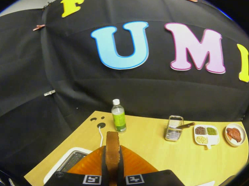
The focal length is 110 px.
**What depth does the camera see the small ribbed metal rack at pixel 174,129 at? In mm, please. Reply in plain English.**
It's about 421 millimeters away.

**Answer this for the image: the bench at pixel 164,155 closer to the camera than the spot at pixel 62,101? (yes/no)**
yes

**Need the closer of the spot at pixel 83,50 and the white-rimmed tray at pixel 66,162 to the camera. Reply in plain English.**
The white-rimmed tray at pixel 66,162, I think.

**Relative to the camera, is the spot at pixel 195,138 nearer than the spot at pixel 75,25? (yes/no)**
yes

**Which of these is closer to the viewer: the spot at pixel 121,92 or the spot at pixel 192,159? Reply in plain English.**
The spot at pixel 192,159 is nearer the lens.

